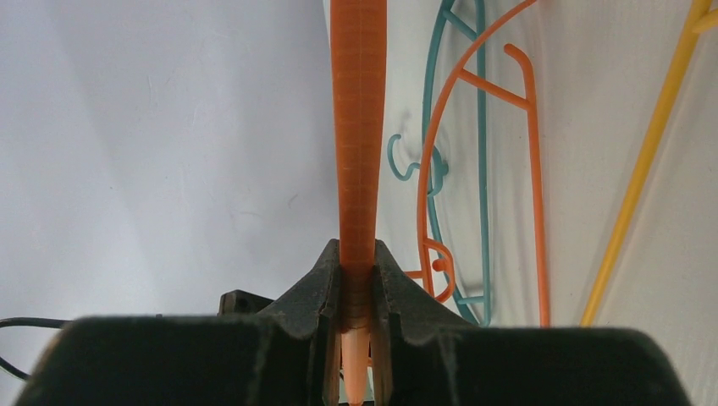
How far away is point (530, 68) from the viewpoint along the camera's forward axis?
0.860 feet

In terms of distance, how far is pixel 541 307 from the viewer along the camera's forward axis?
0.303m

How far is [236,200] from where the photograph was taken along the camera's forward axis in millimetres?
778

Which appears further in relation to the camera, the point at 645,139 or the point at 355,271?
the point at 645,139

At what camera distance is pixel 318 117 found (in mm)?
792

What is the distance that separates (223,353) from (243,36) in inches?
30.75

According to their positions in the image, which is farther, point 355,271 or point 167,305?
point 167,305

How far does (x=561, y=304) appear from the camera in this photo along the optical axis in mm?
288

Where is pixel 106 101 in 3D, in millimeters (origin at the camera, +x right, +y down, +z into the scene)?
(-460, -184, 649)

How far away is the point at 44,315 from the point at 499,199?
34.00 inches

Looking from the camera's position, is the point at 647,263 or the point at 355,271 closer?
the point at 355,271

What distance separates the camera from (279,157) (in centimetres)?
78.7

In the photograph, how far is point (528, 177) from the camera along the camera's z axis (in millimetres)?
289

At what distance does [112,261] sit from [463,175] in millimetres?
712

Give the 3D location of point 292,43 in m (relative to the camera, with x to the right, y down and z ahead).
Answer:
(-0.141, -0.323, 0.736)

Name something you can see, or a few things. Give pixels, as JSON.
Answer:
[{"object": "orange hanger", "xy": [357, 127]}]

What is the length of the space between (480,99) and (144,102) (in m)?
0.627

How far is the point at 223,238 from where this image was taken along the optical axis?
789 mm
